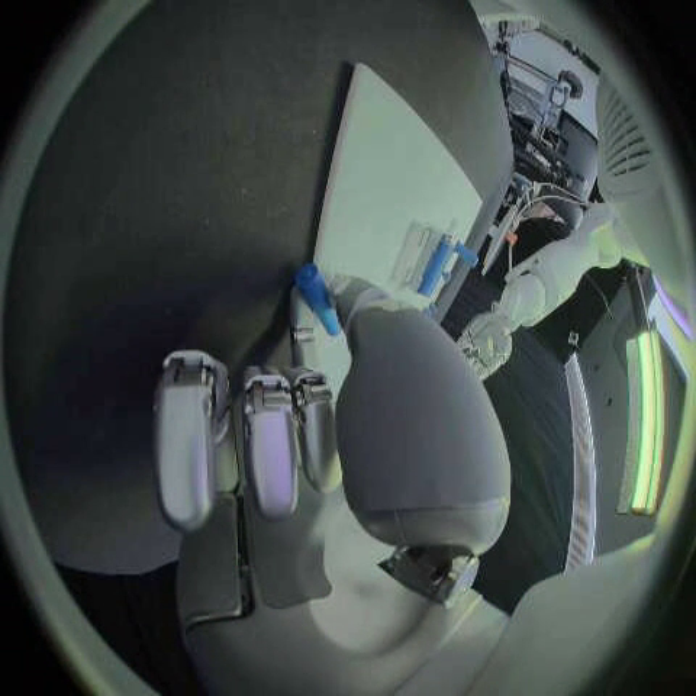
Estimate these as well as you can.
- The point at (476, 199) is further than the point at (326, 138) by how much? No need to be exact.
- 184 mm behind.
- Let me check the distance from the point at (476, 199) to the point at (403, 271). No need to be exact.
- Around 231 mm, point to point.
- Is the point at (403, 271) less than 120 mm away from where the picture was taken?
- no
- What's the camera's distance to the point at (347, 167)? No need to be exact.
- Somewhere near 91 mm.
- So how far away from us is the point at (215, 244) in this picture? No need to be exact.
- Depth: 70 mm.
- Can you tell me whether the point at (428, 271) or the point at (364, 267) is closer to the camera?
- That would be the point at (364, 267).
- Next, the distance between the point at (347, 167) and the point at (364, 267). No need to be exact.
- It comes to 73 mm.
